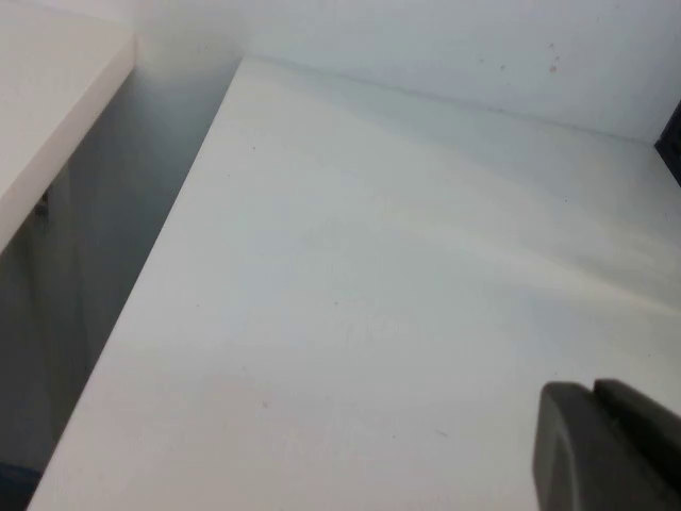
[request] Pick the nearer of the point at x=379, y=236 and the point at x=167, y=352.
[reply] the point at x=167, y=352
[request] Pick the nearer of the point at x=441, y=28 and the point at x=80, y=430.
[reply] the point at x=80, y=430
[request] Pick the nearer of the point at x=69, y=108 and the point at x=365, y=46.
[reply] the point at x=69, y=108
[request] Is the point at x=438, y=163 less than 20 cm out from the lens? (Y/N)
[reply] N
